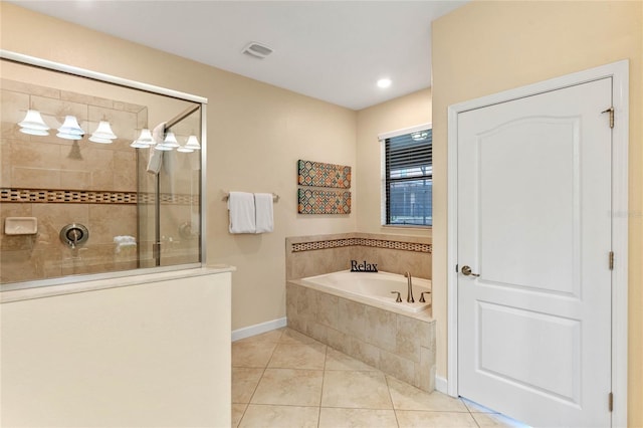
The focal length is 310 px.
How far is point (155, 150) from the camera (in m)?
1.952
